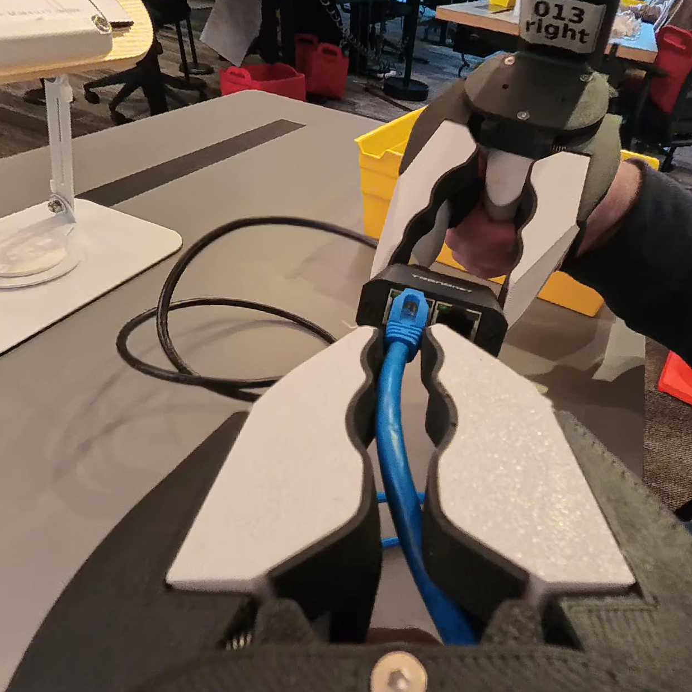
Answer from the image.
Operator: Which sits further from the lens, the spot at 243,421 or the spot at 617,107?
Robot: spot at 617,107
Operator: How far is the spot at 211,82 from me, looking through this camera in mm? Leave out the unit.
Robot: 3542
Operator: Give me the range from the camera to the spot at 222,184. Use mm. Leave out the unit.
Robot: 602
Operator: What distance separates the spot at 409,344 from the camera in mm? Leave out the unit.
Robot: 129
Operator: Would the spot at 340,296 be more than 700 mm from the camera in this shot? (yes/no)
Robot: no
